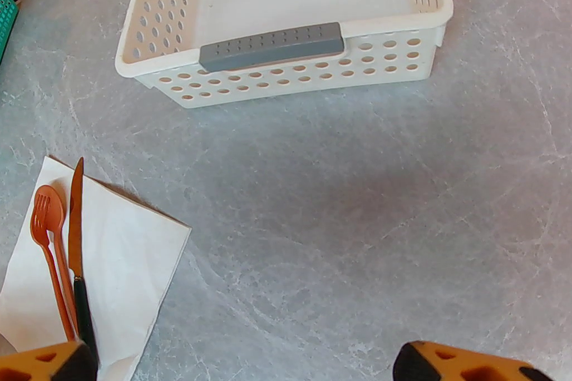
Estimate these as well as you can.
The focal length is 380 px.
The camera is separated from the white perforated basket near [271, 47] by 189 mm.
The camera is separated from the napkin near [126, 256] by 278 mm.
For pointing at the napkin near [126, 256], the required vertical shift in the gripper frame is down.
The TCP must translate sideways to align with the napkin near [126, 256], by 88 mm to the left.
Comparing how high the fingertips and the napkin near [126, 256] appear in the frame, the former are lower.
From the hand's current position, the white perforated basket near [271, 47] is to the right.
